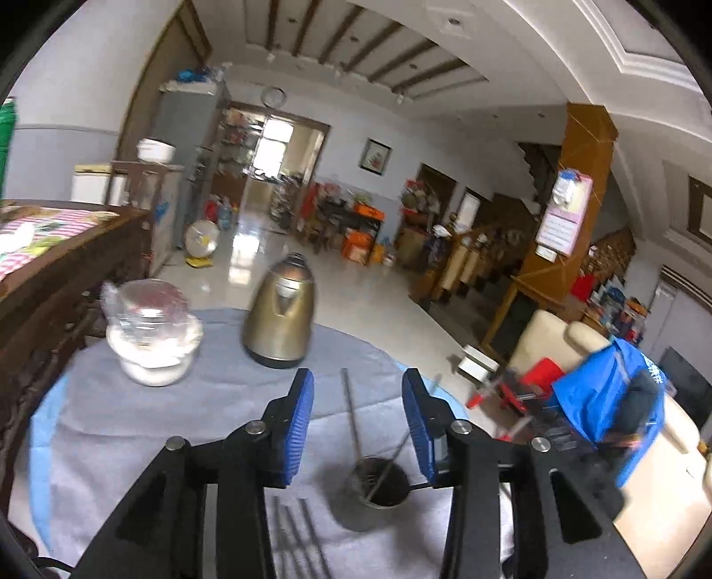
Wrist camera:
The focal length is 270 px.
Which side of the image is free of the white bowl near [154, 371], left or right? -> right
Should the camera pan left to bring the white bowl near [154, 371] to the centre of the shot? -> yes
